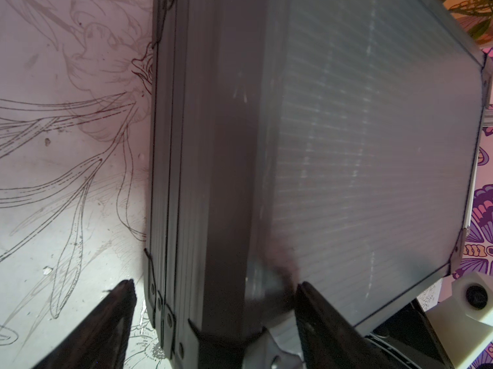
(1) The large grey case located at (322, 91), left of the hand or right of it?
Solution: Right
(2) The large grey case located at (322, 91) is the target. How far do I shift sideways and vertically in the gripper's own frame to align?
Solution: Right by 4.1cm, up by 7.5cm
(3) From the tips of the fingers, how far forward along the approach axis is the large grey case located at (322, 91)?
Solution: Roughly 2.7cm
